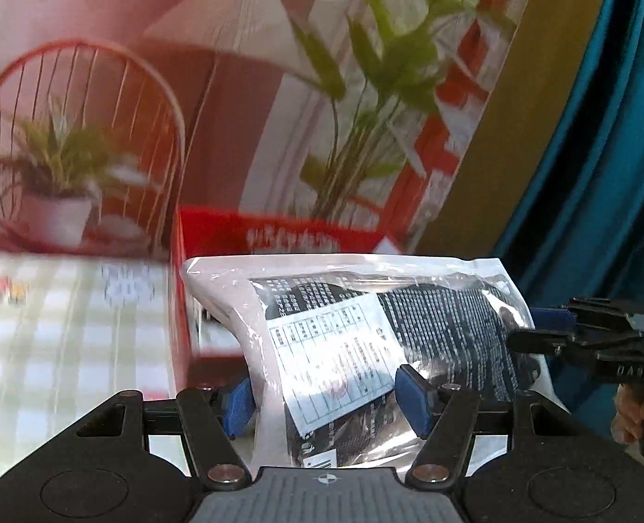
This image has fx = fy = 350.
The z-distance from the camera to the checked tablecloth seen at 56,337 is 12.2 inches.
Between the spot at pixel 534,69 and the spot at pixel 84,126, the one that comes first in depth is the spot at pixel 84,126.
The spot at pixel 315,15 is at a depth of 16.9 inches.
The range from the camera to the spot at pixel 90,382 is 11.3 inches.
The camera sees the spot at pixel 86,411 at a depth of 10.2 inches.
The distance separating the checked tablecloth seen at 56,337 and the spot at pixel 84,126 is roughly 12.4 inches.
